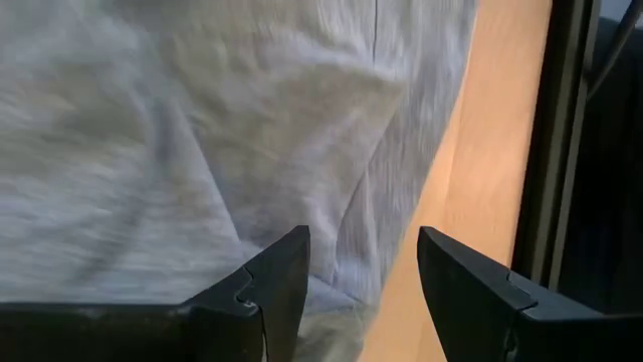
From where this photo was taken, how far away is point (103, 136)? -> From the viewpoint of this photo, point (103, 136) is 9.7 centimeters away.
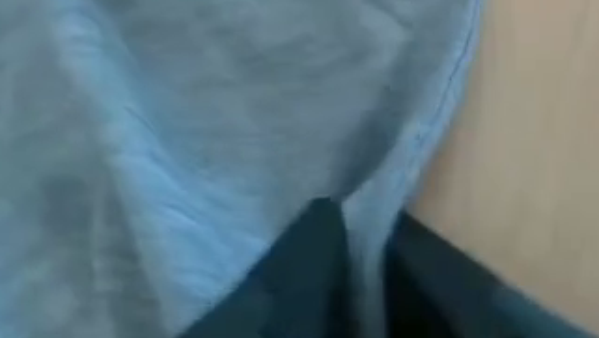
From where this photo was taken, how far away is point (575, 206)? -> From the viewpoint of this photo, point (575, 206) is 11.1 centimeters away.
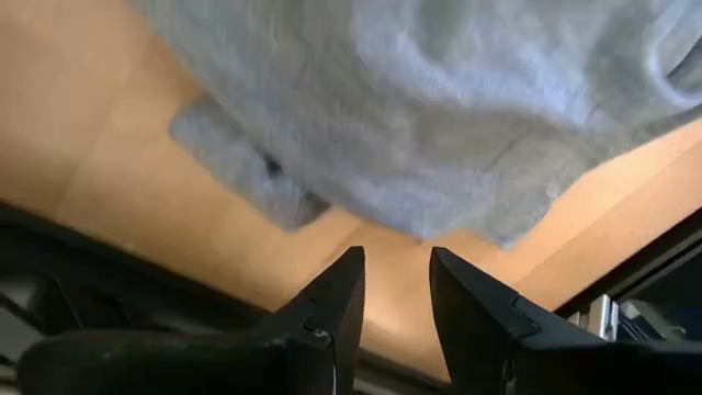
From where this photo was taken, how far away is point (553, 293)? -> From the viewpoint of this photo, point (553, 293) is 20.4 centimeters away.
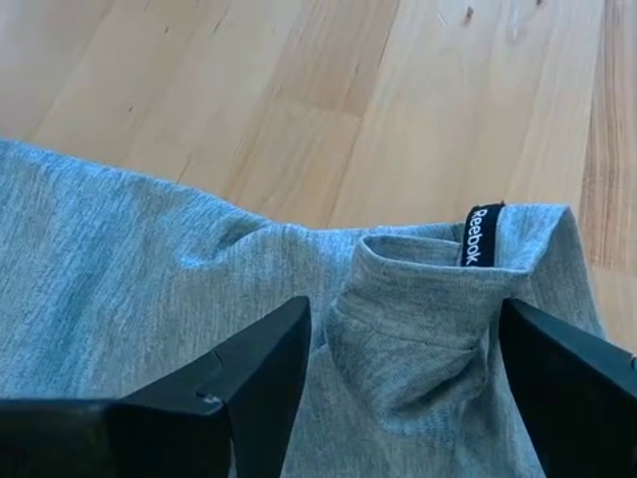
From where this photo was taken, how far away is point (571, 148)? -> From the viewpoint of this photo, point (571, 148) is 16.8 centimeters away.
